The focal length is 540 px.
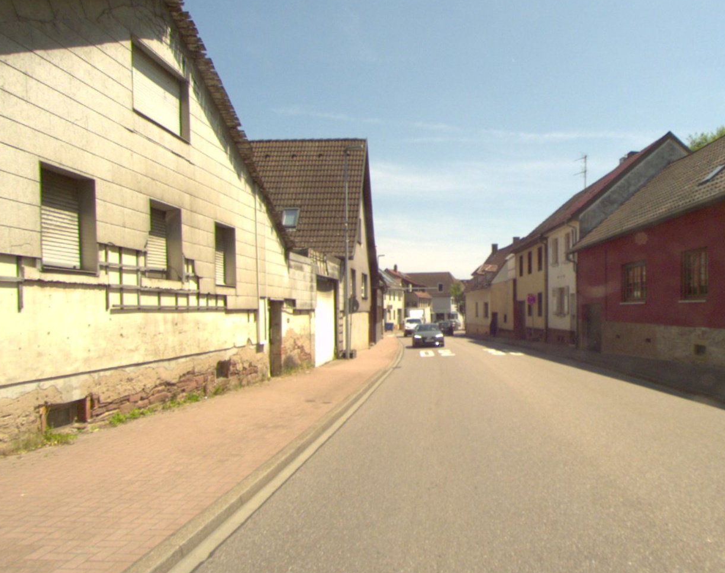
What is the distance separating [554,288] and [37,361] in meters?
25.7

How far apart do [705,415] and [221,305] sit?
9.16 metres

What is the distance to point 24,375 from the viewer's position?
6.62 meters

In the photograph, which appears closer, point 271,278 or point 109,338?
point 109,338

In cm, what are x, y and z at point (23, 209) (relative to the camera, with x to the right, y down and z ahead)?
(-354, -81, 666)

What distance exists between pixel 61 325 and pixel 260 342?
592 centimetres

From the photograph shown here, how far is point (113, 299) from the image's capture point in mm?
8123

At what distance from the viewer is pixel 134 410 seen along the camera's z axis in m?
8.49

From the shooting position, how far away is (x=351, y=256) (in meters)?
21.6

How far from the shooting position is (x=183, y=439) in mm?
7648

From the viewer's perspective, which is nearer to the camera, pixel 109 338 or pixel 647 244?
pixel 109 338

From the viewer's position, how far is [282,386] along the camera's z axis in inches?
521

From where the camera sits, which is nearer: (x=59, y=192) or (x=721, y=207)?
(x=59, y=192)

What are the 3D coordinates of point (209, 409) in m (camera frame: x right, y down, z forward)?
(-2.55, 2.18, 9.94)

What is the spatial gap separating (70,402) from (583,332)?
2138 cm

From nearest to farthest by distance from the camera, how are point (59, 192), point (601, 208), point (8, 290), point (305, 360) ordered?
point (8, 290) → point (59, 192) → point (305, 360) → point (601, 208)

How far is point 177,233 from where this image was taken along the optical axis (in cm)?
969

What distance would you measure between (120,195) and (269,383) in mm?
6309

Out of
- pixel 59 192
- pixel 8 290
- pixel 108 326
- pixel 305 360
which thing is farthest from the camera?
pixel 305 360

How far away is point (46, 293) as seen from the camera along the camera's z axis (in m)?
6.97

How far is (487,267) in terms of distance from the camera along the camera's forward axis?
171 ft

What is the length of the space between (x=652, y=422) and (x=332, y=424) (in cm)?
505

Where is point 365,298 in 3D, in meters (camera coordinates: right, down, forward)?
(0.39, 0.64, 26.57)
